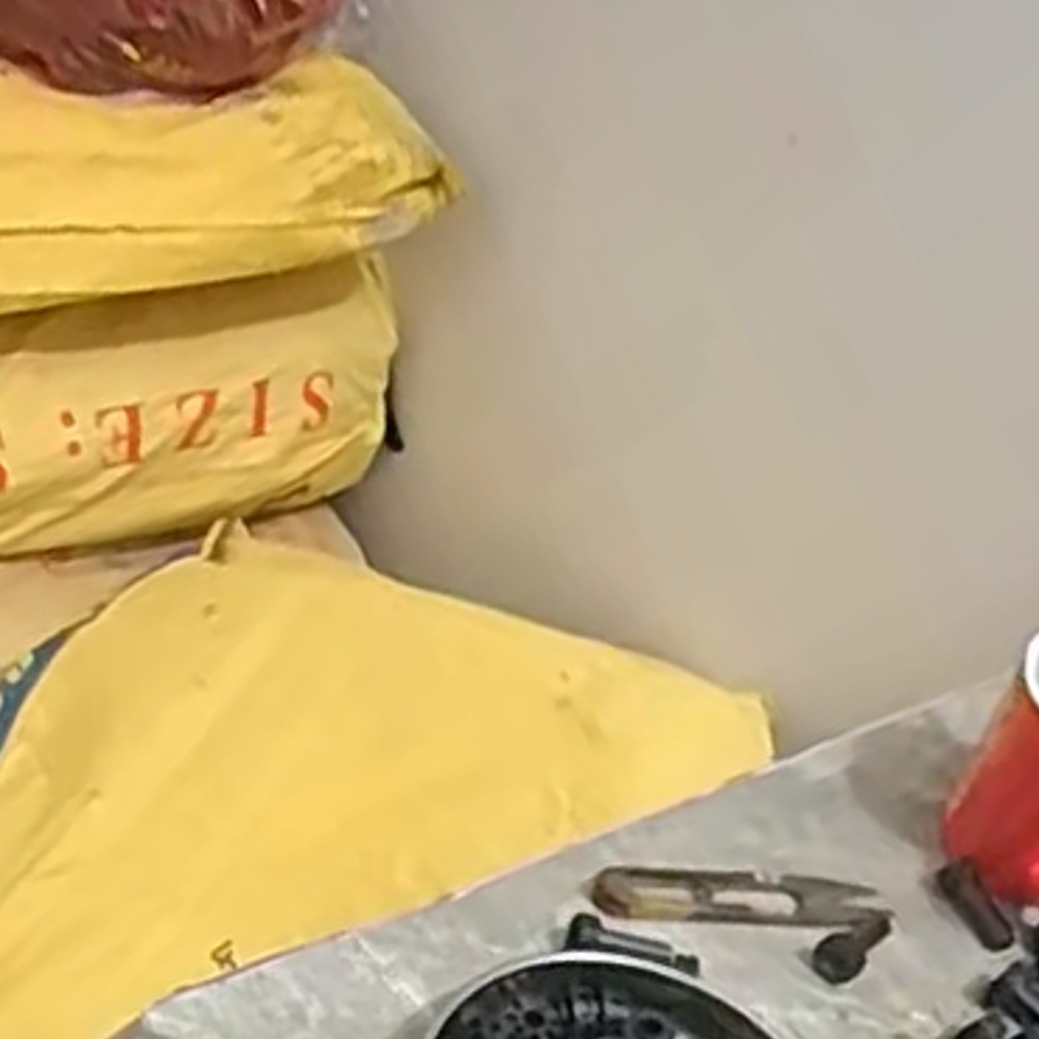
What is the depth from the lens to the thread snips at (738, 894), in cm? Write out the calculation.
Edges: (585, 894), (884, 904)
Real size across the line of sight ~ 11.7 cm
Apparent size = sqrt((884 - 585)**2 + (904 - 894)**2) = 299 px
Focal length ~ 1580 px
Depth = focal length * real size / apparent size = 1580 * 11.7 / 299 = 61.8 cm
